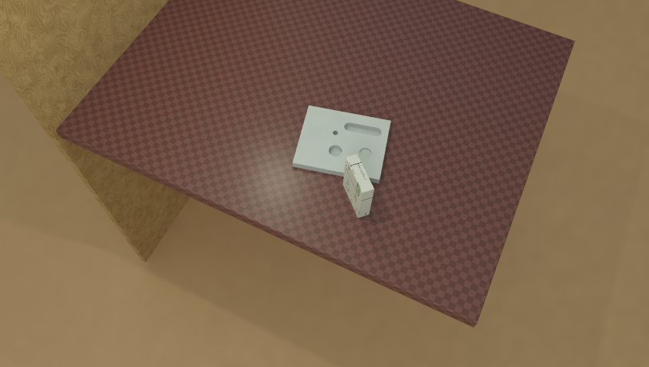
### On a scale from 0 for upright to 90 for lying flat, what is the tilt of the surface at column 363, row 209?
0°

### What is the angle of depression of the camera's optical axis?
61°

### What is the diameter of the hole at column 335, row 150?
0.03m

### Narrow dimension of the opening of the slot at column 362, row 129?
0.02m

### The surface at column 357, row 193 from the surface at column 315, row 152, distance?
0.16m

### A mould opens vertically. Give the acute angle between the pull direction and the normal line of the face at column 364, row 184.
1°

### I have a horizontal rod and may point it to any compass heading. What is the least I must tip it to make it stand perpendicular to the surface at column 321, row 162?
90°

